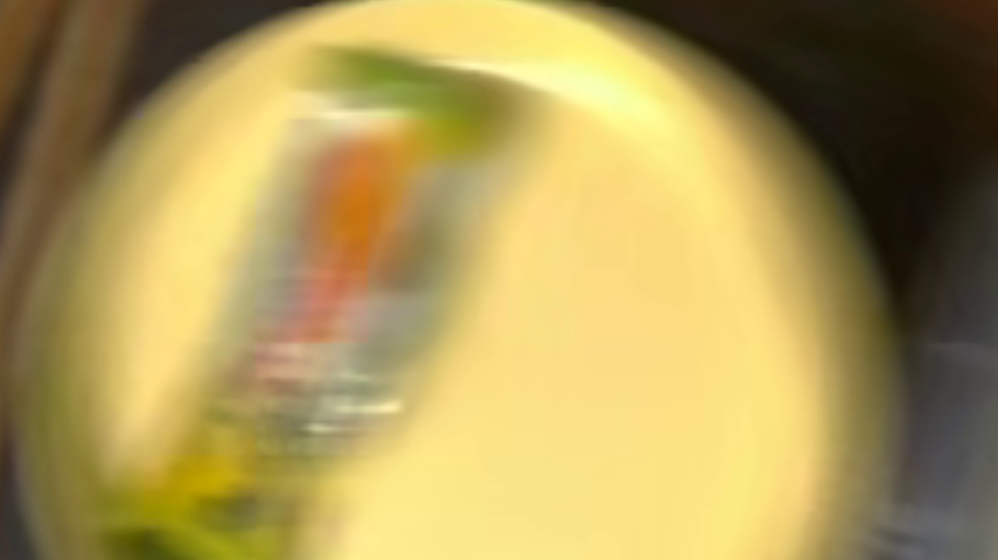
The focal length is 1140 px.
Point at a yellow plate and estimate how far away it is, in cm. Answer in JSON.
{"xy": [621, 477], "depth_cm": 25.7}
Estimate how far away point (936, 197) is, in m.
0.26
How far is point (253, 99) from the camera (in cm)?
28.4
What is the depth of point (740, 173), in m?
0.25
